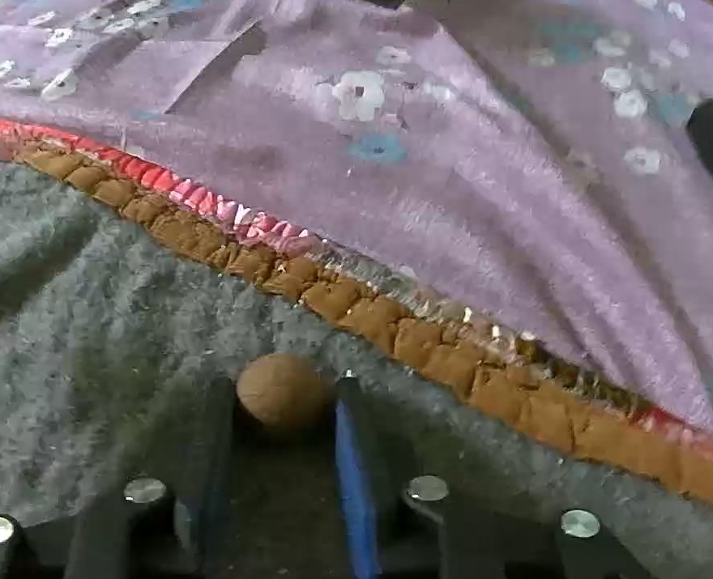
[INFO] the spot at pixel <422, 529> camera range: 3.0 inches
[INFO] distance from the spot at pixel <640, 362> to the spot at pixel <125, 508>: 5.7 inches
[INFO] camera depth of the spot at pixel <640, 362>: 5.5 inches
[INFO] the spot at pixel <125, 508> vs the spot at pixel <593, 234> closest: The spot at pixel <125, 508>
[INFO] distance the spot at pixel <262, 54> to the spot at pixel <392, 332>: 6.4 inches
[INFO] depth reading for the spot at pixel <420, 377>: 5.1 inches
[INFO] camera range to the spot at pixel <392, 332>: 5.3 inches
